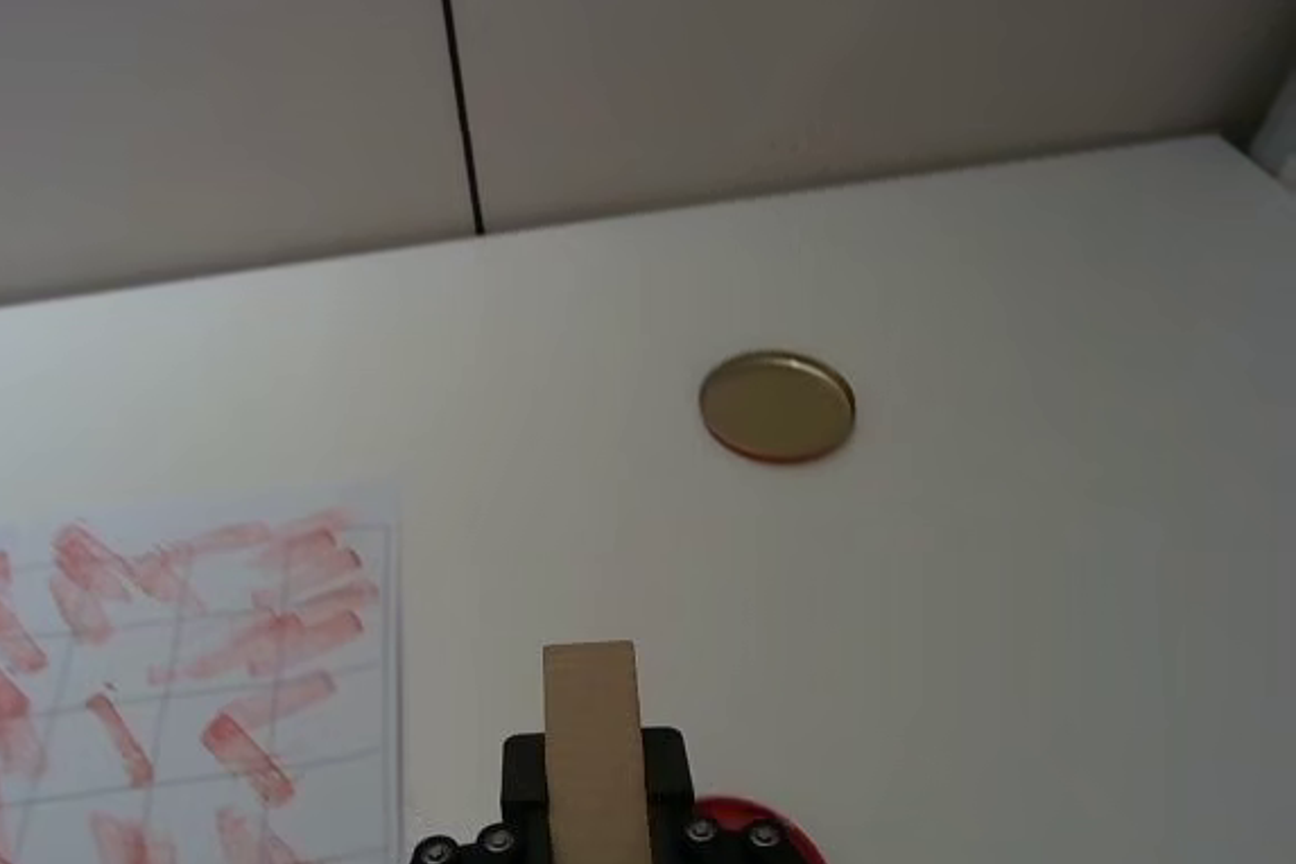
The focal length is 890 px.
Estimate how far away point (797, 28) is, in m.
0.421
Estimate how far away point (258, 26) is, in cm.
38.8
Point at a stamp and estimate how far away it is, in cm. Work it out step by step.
Position in the image: (593, 767)
Edges: (547, 781), (646, 773)
Apparent span = sqrt((646 - 547)^2 + (781 - 773)^2) = 99 px
True span: about 1.8 cm
Distance = focal length * true span / apparent span = 890 * 1.8 / 99 = 16.2 cm
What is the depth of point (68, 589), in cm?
33.6
